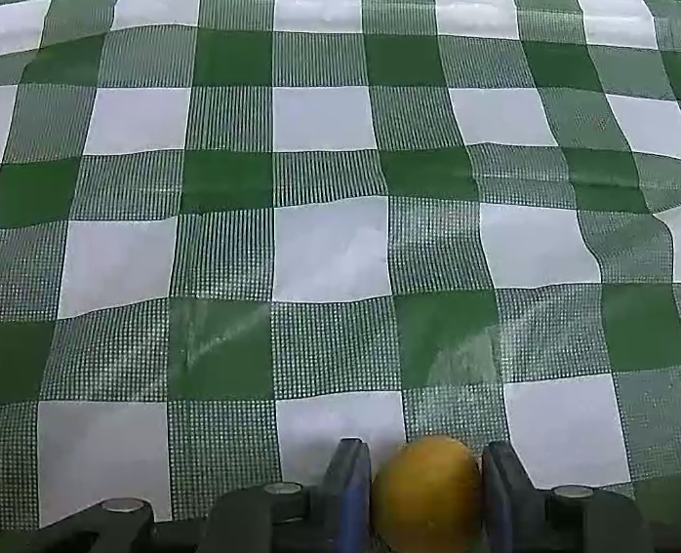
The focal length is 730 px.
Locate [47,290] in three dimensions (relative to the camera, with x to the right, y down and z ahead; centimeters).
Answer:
(-8.1, 0.4, 18.8)

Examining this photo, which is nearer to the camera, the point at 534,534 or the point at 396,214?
the point at 534,534

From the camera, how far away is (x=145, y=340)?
18.2 centimetres

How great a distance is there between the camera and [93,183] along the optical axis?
0.687 feet

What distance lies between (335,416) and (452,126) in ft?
0.358

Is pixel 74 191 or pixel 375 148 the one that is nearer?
pixel 74 191

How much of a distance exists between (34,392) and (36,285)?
0.032m

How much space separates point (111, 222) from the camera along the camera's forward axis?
202mm

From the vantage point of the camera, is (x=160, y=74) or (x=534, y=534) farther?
(x=160, y=74)

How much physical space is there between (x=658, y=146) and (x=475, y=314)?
0.348 ft

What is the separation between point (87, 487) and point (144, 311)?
49mm

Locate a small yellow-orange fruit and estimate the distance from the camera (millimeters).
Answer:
[426,496], 140 millimeters

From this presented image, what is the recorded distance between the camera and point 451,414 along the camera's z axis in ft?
0.604

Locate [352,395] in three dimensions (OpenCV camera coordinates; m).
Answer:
(0.003, 0.030, 0.183)

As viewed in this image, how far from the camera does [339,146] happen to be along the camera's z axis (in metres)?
0.228

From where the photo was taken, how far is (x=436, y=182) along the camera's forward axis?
21.9cm

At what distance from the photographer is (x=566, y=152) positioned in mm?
233

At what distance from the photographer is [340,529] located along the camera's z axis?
0.104 meters
